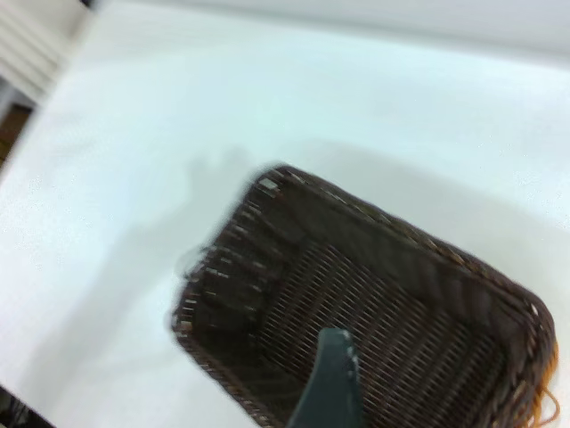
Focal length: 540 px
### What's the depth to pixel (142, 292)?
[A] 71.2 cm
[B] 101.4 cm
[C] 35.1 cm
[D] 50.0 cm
[A]

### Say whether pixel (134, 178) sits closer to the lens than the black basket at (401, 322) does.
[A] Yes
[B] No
[B]

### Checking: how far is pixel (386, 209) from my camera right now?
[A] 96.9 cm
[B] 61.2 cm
[B]

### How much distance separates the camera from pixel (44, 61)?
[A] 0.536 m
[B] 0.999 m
[B]

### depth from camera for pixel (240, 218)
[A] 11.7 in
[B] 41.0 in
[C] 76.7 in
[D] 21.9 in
[D]

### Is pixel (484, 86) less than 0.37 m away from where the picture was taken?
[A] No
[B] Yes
[A]

